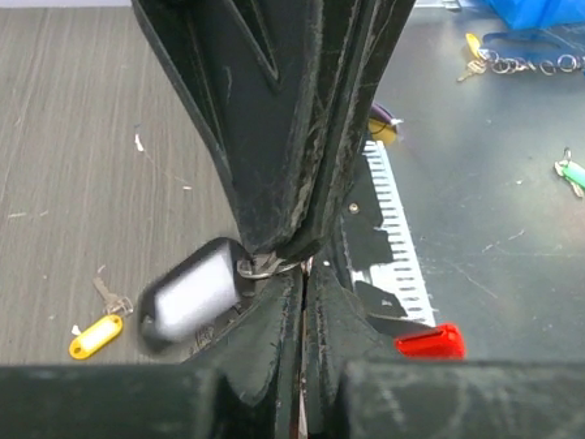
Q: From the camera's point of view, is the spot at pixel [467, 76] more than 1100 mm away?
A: no
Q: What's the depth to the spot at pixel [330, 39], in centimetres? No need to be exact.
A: 11 cm
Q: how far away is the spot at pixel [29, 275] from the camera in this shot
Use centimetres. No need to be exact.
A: 53 cm
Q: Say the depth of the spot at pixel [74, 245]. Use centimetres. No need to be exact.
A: 55 cm
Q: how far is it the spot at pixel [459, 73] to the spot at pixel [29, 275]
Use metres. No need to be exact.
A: 0.57 m
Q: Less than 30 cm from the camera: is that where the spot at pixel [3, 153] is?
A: no
